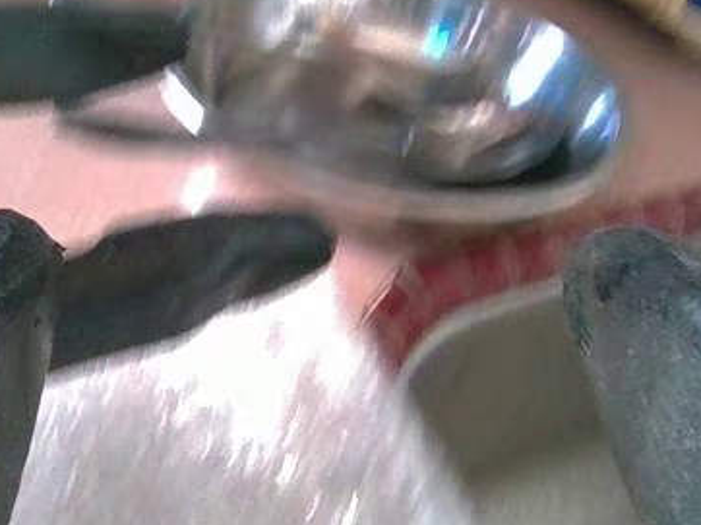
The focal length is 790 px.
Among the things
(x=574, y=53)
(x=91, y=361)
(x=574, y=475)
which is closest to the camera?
(x=91, y=361)

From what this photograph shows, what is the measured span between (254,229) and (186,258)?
18mm

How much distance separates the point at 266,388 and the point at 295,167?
0.084 m

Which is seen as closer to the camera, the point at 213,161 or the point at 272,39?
the point at 213,161

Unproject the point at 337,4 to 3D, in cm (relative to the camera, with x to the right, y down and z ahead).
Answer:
(-0.6, -10.6, 31.7)

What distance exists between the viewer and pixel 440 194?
0.233 metres

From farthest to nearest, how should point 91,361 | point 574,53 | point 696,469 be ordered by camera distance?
point 574,53
point 91,361
point 696,469

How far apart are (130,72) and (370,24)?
0.524 feet

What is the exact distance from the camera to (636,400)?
8.5 centimetres

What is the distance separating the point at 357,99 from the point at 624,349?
0.230m

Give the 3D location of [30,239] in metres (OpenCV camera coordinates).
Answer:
(-0.038, -0.003, 0.088)

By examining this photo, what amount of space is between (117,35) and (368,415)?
0.104m

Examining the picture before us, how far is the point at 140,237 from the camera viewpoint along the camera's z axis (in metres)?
0.153

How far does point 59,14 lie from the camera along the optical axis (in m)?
0.166

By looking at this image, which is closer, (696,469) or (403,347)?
(696,469)

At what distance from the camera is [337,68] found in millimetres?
311

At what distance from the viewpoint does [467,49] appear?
0.315 m

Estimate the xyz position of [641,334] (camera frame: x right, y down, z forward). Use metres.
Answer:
(0.030, 0.007, 0.083)

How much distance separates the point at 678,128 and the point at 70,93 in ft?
0.839

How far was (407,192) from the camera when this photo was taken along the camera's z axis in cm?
23.1

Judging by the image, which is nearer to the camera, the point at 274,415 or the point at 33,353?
the point at 33,353

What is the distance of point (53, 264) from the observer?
9.4 cm

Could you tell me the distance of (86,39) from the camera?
17.1 cm
